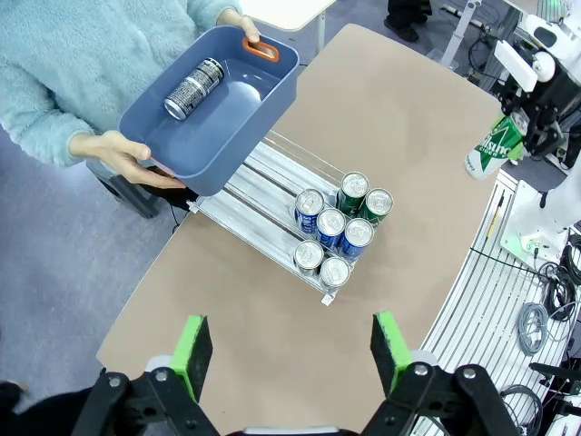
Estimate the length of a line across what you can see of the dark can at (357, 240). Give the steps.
Actual size ≈ 4.4 cm
Edges: (345, 232), (366, 246)
Apparent size = √((366 - 345)² + (246 - 232)²) = 25 px
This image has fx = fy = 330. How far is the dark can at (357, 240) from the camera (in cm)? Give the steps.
Distance from the camera = focal length · actual size / apparent size = 330 · 4.4 / 25 = 58.1 cm
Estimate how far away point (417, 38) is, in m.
2.004
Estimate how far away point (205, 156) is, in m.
0.525
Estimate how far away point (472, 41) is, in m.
2.060
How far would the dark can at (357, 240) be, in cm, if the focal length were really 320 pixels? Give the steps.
Distance from the camera = focal length · actual size / apparent size = 320 · 4.4 / 25 = 56.3 cm
